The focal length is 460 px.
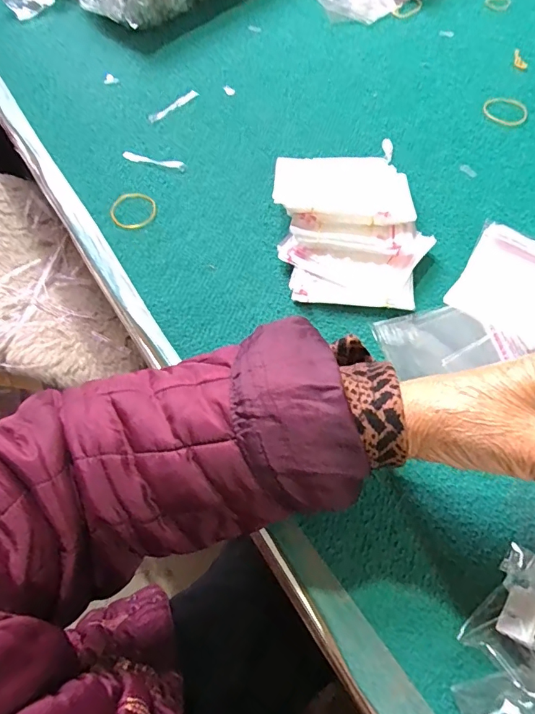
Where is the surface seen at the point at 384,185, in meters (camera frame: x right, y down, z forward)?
(0.102, -0.149, 0.395)

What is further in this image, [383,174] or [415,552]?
[383,174]

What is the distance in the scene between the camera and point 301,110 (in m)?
0.49

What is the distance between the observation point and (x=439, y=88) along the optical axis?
1.642 ft

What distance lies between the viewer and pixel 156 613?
382mm

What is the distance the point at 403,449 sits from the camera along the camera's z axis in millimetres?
219

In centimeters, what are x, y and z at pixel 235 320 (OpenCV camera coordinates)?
(-2.5, -2.9, 36.1)

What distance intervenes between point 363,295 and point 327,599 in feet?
0.70

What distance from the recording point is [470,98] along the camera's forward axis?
1.610 ft

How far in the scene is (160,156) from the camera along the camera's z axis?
1.511 feet

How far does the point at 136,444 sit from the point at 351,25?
0.58 m

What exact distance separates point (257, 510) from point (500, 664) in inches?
5.88

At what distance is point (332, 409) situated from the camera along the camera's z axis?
0.22 meters

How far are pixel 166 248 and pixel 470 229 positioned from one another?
266mm

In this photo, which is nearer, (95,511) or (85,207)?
(95,511)

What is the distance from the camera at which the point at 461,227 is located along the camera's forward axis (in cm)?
40.0

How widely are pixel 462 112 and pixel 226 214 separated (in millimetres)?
280

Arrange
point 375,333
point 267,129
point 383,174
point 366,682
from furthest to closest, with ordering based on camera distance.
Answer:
point 267,129, point 383,174, point 375,333, point 366,682

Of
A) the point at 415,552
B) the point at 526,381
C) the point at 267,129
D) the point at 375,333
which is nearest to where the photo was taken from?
the point at 526,381

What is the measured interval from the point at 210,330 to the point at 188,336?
18 millimetres

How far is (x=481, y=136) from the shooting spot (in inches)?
18.03

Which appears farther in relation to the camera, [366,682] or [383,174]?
[383,174]

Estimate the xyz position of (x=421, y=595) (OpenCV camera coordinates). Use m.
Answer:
(0.088, 0.136, 0.260)
